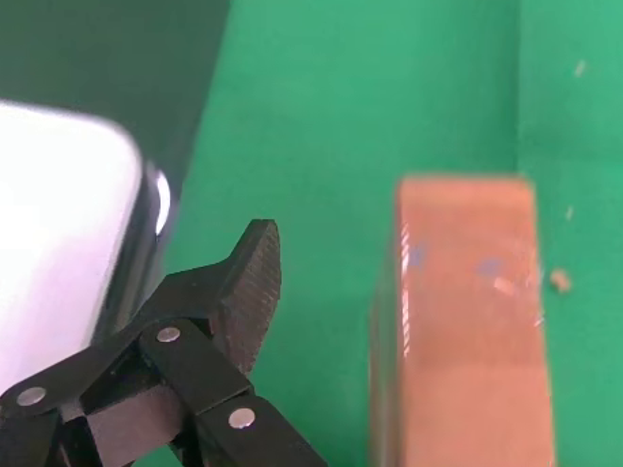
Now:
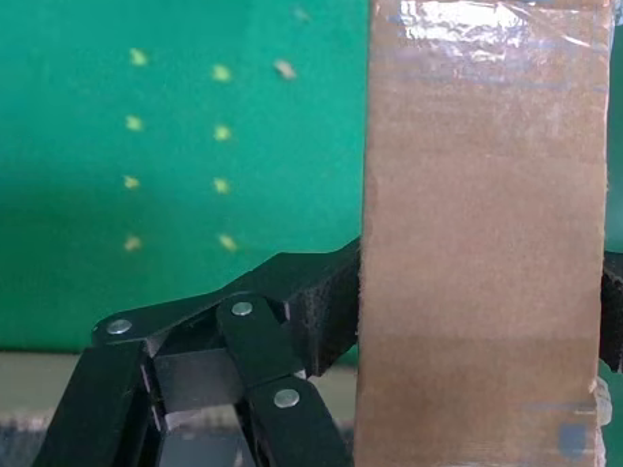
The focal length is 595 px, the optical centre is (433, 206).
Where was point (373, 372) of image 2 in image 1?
moved
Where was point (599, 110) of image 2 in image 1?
moved
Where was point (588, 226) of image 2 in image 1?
moved
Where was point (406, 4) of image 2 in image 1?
moved
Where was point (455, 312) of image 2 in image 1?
out of view
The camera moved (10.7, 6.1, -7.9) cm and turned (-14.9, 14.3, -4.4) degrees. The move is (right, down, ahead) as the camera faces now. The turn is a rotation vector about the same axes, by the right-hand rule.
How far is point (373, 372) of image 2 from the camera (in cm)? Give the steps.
Same point in image 1: it moved, so can't triangulate
Estimated depth ~ 12.3 cm
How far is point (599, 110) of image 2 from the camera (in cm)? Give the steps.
Same point in image 1: it moved, so can't triangulate
Estimated depth ~ 12.3 cm
